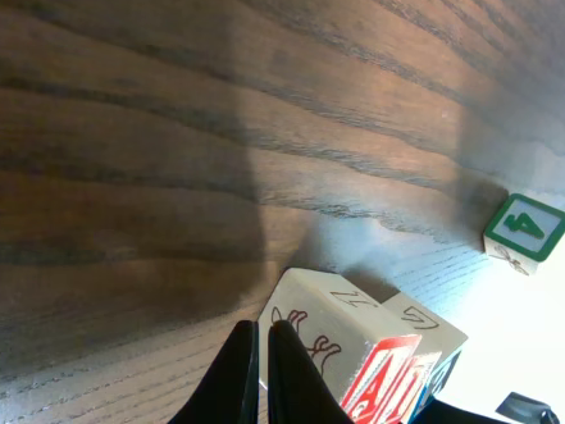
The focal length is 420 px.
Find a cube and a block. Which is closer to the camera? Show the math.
Cube: pixel (441, 333), depth ≈ 14.6 cm
Block: pixel (527, 233), depth ≈ 20.3 cm
Depths: 14.6 < 20.3
Answer: cube
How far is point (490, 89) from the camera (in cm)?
14.8
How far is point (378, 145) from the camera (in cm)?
11.5
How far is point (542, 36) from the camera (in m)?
0.160
